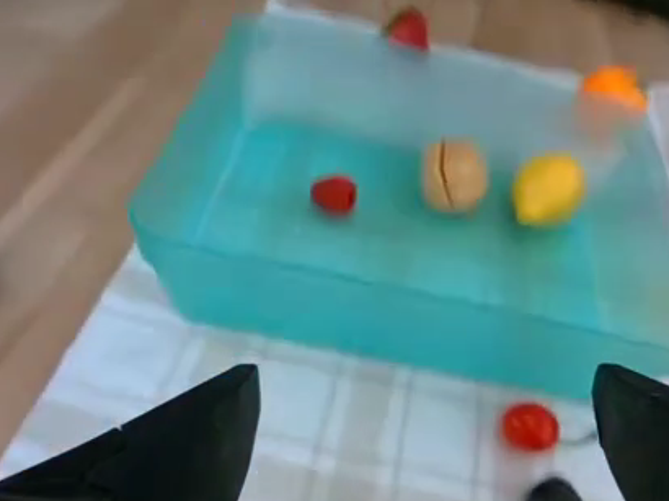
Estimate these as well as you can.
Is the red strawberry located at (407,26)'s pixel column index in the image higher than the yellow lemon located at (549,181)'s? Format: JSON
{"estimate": "no"}
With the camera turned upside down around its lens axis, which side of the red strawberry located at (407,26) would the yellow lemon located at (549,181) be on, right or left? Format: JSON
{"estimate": "left"}
